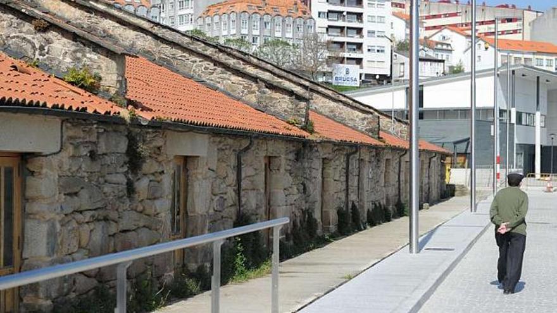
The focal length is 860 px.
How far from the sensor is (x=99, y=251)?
9844 mm

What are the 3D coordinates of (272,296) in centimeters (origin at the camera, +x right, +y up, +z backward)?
(-6, -148, -906)

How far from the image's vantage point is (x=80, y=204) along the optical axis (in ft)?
31.0

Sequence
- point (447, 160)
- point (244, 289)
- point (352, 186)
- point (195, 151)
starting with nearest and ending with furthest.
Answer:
point (244, 289) < point (195, 151) < point (352, 186) < point (447, 160)

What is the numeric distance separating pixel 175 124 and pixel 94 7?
32.2ft

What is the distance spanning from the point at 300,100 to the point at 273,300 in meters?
11.6

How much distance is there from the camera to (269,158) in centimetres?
1717

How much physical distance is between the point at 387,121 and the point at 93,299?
3021 cm

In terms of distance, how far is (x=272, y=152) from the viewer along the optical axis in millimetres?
16688

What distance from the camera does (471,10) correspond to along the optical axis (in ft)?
109

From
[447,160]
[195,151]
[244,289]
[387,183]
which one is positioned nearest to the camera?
[244,289]

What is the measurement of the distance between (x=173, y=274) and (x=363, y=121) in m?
20.0

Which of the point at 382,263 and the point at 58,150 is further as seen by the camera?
the point at 382,263

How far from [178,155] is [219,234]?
5.26 metres

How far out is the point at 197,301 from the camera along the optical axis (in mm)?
9562

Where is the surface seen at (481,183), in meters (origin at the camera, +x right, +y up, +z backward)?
(15.57, -2.03, -65.69)

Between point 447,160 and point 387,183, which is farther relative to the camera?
point 447,160

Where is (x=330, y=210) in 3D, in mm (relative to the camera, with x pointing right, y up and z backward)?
(1335, -1391, -21938)

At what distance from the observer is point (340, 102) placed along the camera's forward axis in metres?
30.4

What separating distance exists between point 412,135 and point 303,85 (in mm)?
8359

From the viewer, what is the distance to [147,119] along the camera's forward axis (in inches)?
416

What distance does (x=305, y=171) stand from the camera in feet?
63.3

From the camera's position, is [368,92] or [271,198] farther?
[368,92]
